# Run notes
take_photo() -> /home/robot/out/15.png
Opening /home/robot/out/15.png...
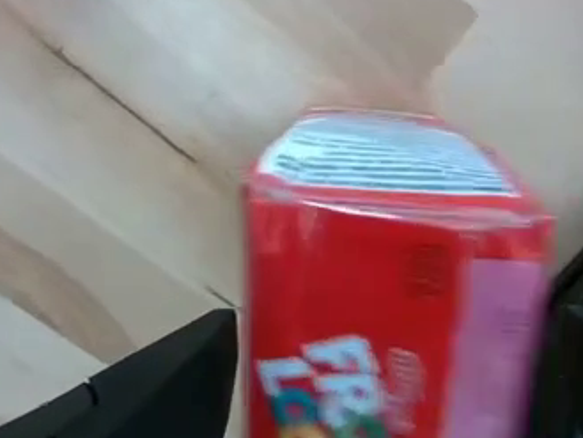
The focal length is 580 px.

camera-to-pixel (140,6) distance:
19 cm
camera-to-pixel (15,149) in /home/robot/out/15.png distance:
20 cm
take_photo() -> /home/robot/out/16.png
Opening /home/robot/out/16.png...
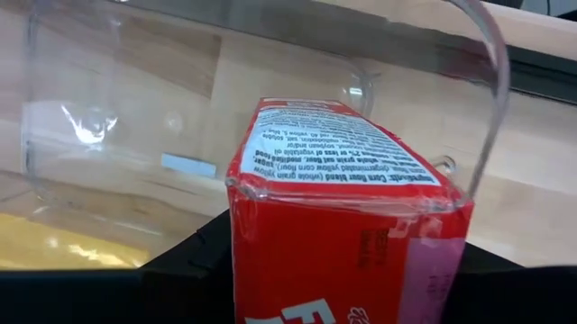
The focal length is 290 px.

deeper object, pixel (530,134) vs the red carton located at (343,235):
pixel (530,134)
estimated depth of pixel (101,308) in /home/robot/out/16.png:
3 cm
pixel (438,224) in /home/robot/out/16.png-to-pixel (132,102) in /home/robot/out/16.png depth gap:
14 cm
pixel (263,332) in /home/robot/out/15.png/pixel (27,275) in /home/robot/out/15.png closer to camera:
pixel (263,332) in /home/robot/out/15.png
